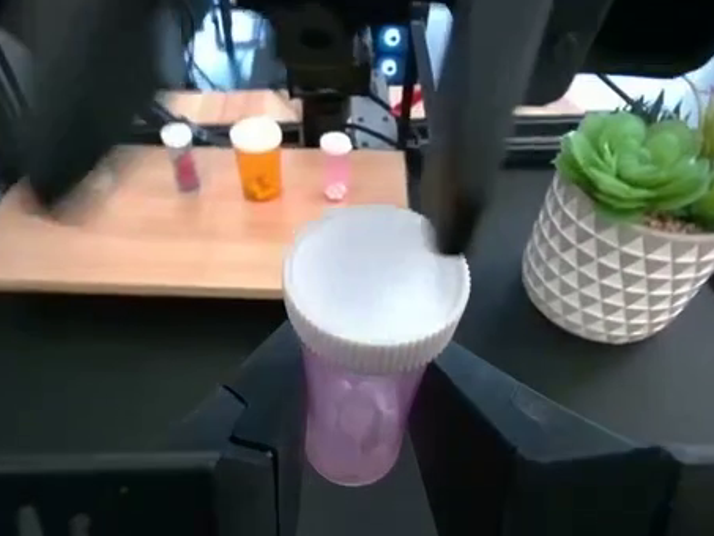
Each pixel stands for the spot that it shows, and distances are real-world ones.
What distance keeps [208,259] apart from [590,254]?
0.989 ft

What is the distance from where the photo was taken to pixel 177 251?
1.444 ft

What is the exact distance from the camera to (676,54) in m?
0.131

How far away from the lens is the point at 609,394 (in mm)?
411

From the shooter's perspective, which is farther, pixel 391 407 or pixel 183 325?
pixel 183 325

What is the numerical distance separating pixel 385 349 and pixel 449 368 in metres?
0.021

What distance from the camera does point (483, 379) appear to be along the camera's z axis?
0.079m

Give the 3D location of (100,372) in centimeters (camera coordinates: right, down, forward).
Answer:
(-21.2, 8.7, 40.8)

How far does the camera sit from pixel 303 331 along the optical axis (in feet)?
0.225

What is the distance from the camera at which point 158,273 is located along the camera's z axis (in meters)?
0.422

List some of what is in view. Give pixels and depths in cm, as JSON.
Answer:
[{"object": "pink bottle", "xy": [371, 352], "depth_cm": 6.5}]

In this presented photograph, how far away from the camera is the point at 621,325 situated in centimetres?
41.8

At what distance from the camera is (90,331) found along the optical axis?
17.14 inches

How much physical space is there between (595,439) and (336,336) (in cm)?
3.3

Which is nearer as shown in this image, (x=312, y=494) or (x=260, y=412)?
(x=260, y=412)

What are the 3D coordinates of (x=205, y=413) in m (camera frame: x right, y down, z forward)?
(-0.020, 0.019, 0.066)

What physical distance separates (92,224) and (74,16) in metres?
0.446

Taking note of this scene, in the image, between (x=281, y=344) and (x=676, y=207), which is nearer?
(x=281, y=344)
